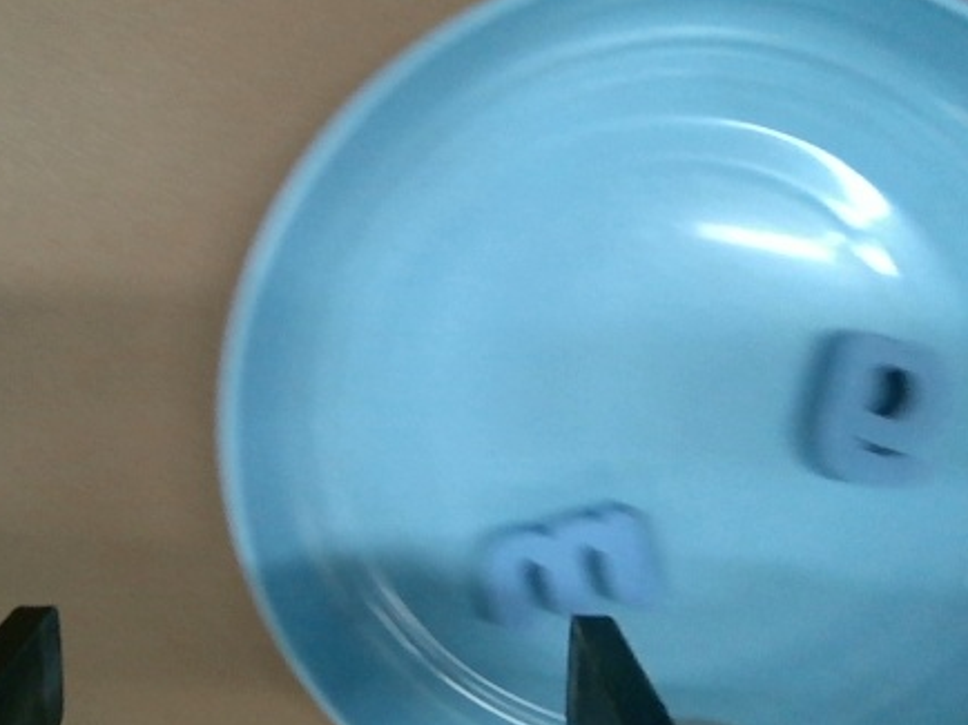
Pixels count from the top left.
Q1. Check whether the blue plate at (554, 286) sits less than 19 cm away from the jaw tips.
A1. yes

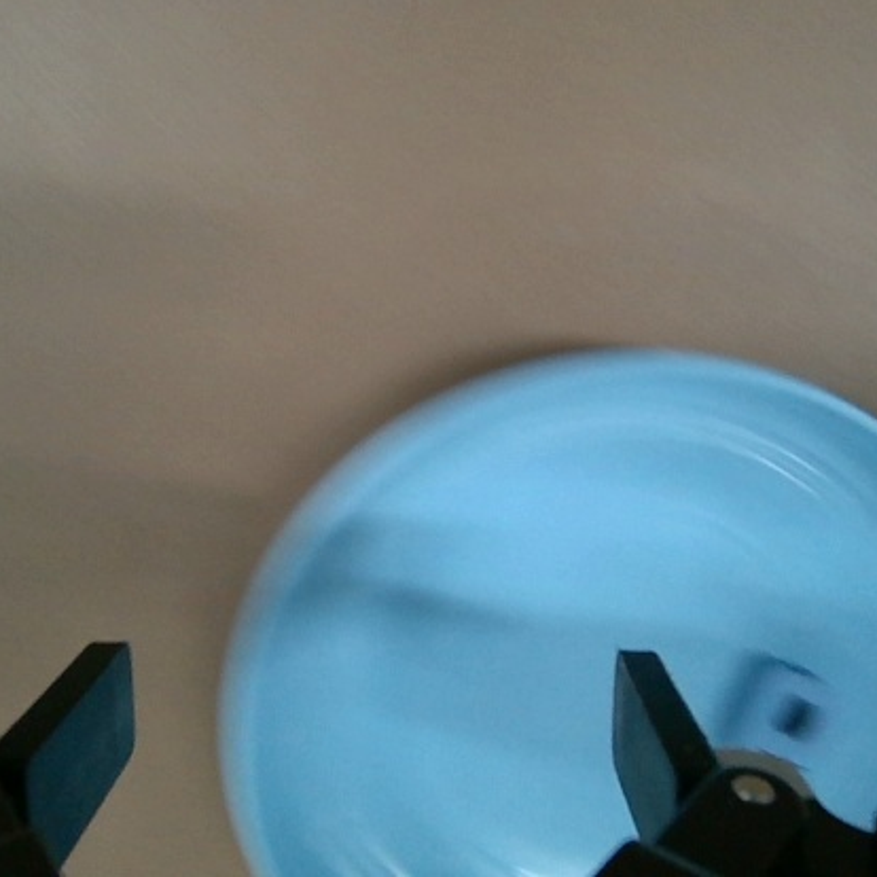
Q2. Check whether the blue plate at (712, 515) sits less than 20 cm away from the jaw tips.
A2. yes

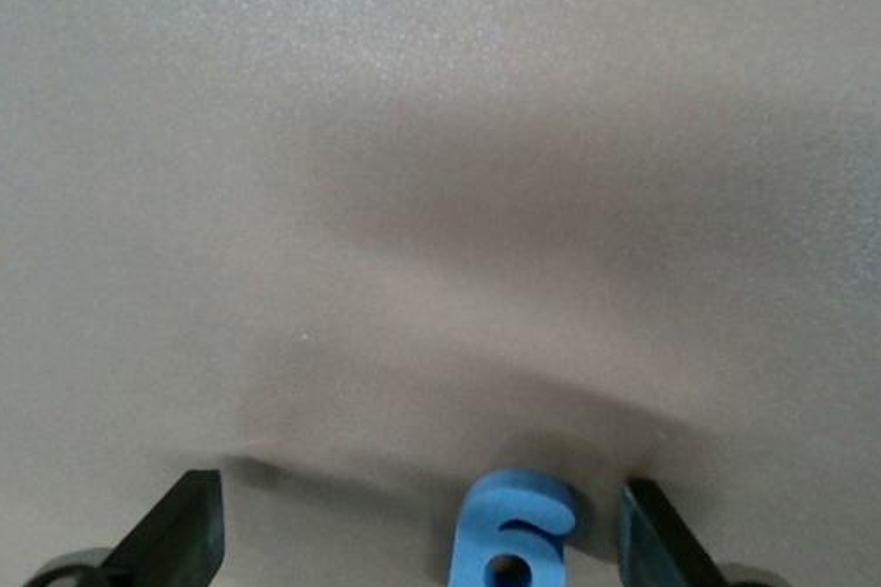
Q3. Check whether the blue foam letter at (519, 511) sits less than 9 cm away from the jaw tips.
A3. yes

